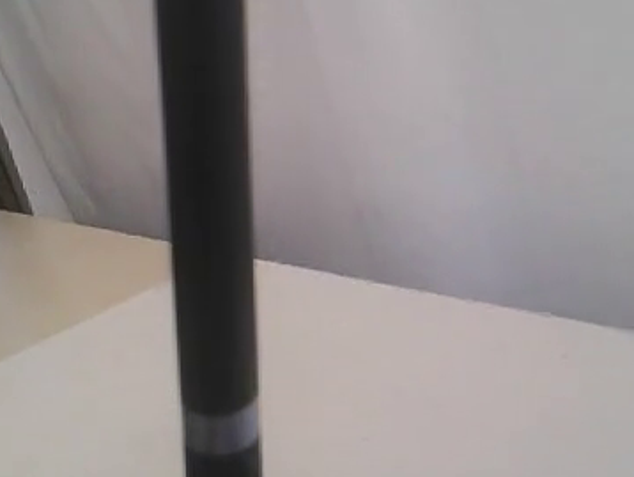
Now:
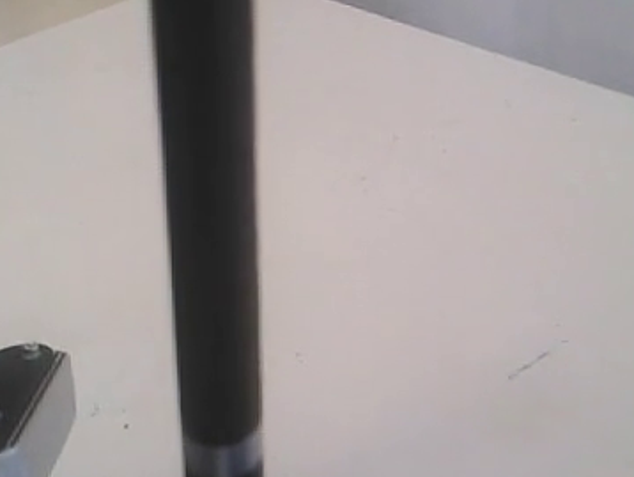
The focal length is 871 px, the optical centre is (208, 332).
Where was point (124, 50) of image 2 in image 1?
[140, 338]
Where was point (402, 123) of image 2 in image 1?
[403, 376]
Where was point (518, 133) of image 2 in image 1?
[513, 375]
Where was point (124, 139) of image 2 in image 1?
[143, 421]
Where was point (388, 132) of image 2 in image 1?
[391, 386]
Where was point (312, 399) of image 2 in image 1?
out of view
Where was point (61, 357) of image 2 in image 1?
out of view
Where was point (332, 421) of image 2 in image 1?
out of view
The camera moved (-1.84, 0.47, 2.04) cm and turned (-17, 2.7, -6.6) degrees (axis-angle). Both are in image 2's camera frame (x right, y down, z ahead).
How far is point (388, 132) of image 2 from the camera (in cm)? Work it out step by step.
Same point in image 1: (391, 386)
Lens distortion: small
Without the rotation = (391, 386) rotated by (17, -2.7, 6.6) degrees = (360, 144)
Shift in x = 360 - 388 = -28 px
Pixels from centre = 360 - 208 = 152 px
Depth = (focal length × move right - pixels from centre × move ahead) / shift = (871 × (-1.84) - 152 × 2.04) / (-28) = (-1602.64 - 310.08) / (-28) = -1912.72 / (-28) = 68.3 cm
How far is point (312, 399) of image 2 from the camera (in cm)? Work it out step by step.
Same point in image 1: out of view, so can't triangulate
Estimated depth ≈ 45.6 cm
